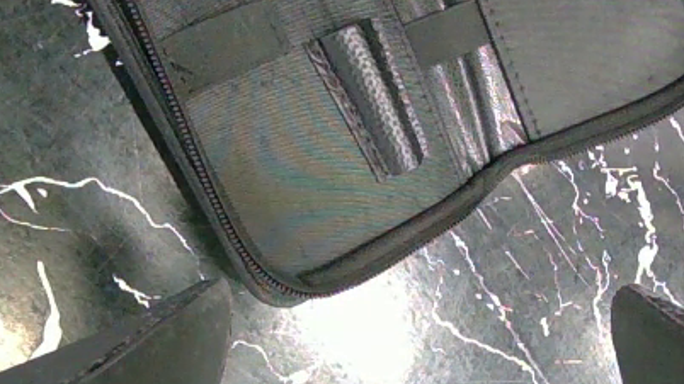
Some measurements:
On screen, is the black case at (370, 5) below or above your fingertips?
Above.
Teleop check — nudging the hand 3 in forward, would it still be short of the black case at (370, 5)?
Yep.
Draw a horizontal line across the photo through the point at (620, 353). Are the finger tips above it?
Yep.
